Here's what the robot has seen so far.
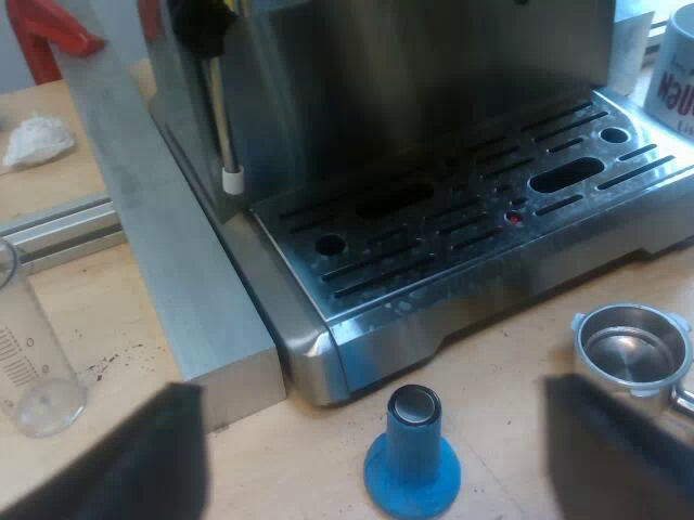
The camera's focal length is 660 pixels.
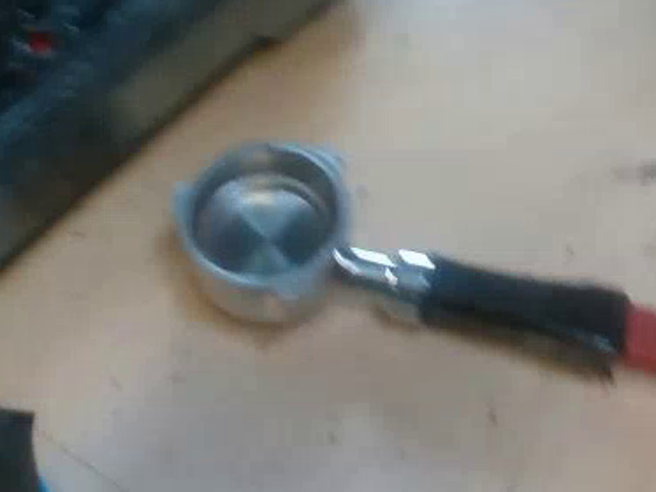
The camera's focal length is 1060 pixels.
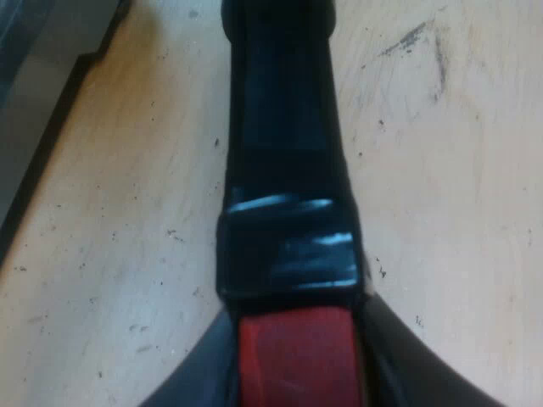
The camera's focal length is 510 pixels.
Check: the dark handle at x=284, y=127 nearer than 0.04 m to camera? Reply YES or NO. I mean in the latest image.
NO
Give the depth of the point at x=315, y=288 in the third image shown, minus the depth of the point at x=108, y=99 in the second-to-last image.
-0.288 m
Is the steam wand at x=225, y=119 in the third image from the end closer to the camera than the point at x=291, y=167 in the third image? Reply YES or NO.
NO
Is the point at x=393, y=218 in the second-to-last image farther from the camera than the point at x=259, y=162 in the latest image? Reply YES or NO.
YES
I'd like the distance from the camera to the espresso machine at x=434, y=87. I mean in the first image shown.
0.441 m
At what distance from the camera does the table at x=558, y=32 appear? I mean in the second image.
0.476 m
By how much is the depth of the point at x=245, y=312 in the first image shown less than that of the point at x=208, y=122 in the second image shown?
0.059 m
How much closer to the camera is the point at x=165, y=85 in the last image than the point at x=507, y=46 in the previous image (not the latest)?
0.191 m
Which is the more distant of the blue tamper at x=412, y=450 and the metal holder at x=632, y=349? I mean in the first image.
The metal holder
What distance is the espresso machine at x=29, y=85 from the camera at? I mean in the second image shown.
0.368 m
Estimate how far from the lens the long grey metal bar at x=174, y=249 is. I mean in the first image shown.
0.416 m
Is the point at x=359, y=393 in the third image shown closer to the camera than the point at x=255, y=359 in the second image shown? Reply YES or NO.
YES
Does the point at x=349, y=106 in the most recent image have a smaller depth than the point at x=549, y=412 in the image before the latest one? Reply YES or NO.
YES
